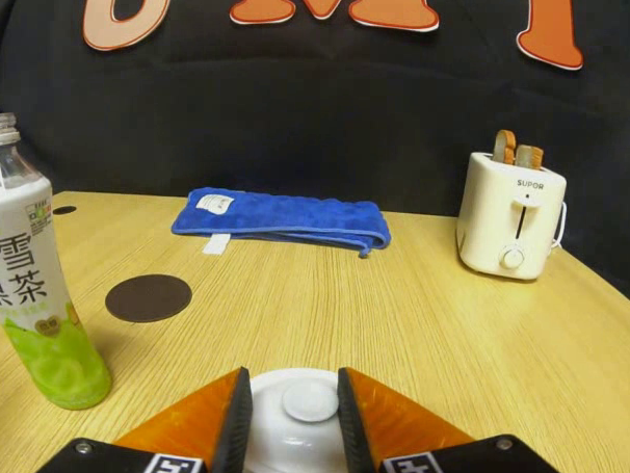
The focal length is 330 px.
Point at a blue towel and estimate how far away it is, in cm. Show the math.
Pixel: (225, 211)
Edge pixels: (181, 212), (388, 231)
Apparent size = sqrt((388 - 181)**2 + (231 - 212)**2) = 208 px
Actual size ~ 34.0 cm
Depth = focal length * actual size / apparent size = 330 * 34.0 / 208 = 53.9 cm
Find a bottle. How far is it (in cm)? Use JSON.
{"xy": [2, 198], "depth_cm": 10.5}
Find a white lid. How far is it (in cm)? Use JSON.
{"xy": [293, 452], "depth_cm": 10.5}
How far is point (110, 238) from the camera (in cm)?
47.0
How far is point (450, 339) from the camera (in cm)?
27.1
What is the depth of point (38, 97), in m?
0.607
